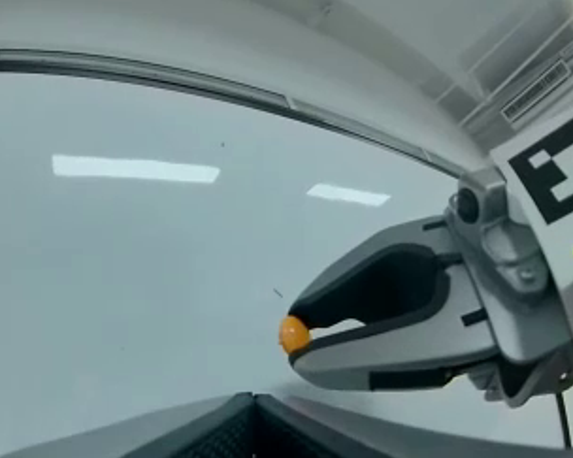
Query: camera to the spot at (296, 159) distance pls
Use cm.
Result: 35.8 cm
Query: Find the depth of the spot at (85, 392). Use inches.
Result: 5.1 in
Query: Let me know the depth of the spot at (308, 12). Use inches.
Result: 77.6 in
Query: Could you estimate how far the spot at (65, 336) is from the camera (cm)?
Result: 13.8 cm
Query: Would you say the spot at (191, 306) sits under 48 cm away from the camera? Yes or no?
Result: yes
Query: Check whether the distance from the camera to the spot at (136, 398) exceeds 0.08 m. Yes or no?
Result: yes
